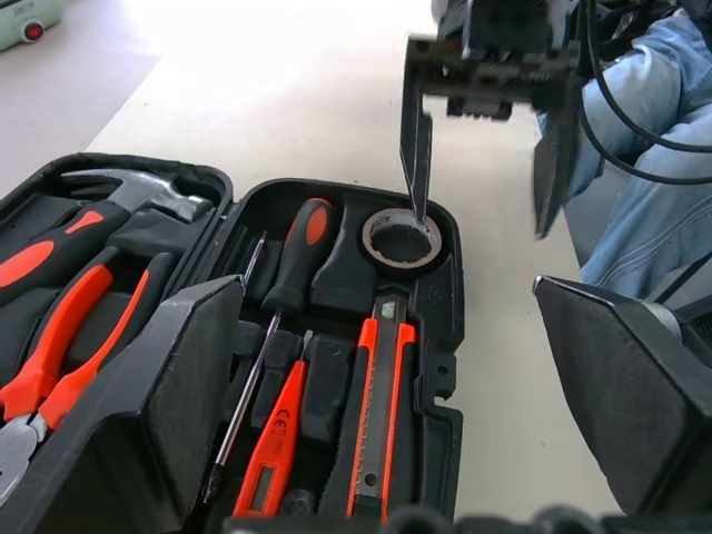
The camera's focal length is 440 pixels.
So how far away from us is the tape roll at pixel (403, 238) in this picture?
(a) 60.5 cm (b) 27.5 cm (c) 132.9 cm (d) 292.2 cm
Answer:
b
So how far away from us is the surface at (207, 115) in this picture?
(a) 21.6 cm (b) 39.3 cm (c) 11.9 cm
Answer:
b
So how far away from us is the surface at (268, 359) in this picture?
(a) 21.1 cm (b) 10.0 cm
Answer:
a
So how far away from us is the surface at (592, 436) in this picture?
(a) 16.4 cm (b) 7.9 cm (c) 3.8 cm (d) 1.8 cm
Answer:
b
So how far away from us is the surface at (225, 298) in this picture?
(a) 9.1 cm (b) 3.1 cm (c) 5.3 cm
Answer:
a
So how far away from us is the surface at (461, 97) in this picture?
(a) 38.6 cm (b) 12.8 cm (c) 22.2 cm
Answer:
c
